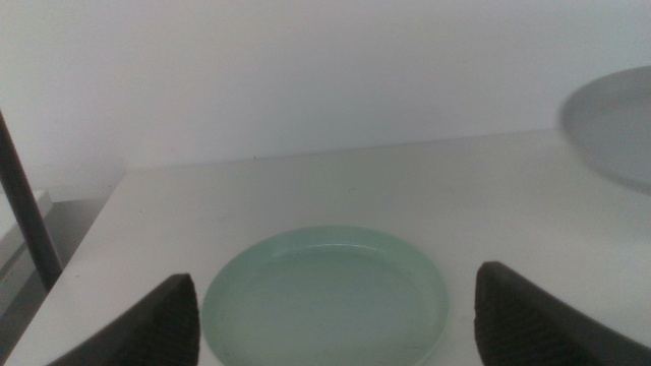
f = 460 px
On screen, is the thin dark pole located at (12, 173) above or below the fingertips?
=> Above.
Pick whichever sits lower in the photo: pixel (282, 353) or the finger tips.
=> Pixel (282, 353).
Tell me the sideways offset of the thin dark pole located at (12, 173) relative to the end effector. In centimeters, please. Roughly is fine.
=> Left 27 centimeters.
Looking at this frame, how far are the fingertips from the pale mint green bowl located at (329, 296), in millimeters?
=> Approximately 266 millimeters.
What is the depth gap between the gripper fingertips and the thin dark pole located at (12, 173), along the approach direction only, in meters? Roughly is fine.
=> Approximately 0.27 meters.
